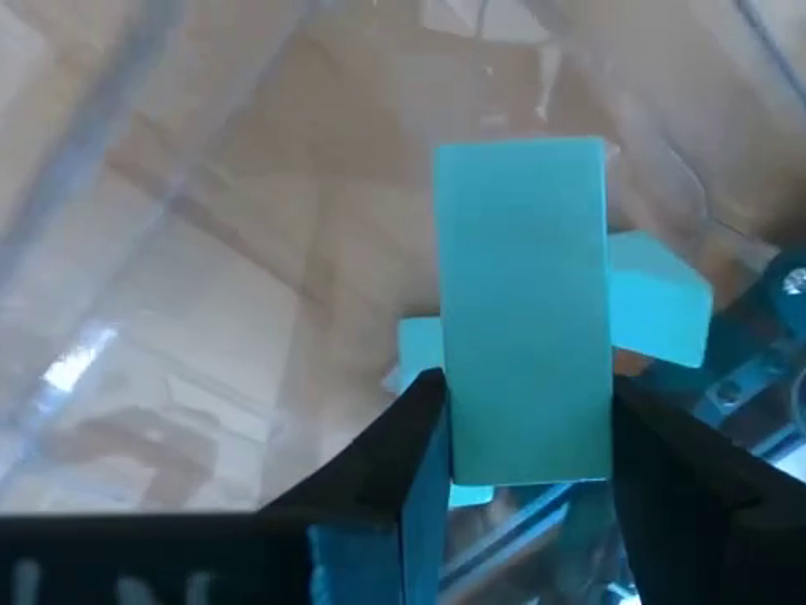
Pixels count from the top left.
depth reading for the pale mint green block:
92 mm
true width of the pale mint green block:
28 mm
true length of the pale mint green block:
58 mm
